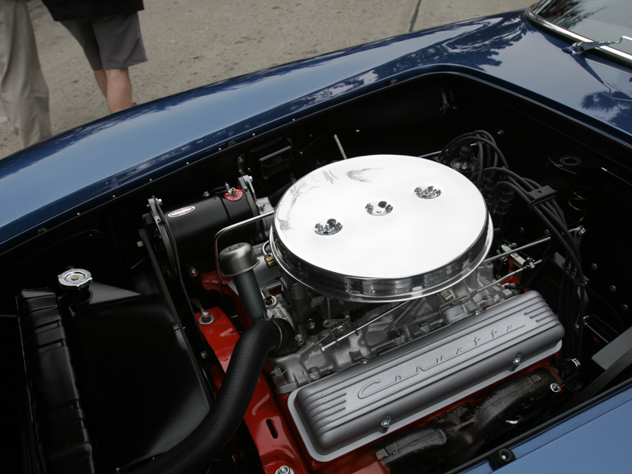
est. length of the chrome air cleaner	0.41 metres.
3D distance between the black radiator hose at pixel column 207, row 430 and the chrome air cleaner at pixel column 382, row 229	0.46 metres.
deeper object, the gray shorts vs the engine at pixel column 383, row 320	The gray shorts.
